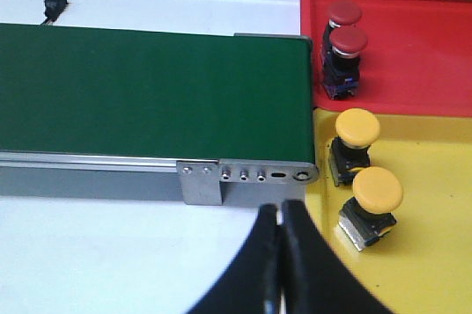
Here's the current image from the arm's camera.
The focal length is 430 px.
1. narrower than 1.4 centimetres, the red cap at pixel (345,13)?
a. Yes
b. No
b. No
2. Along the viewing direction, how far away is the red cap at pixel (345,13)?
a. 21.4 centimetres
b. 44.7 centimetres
b. 44.7 centimetres
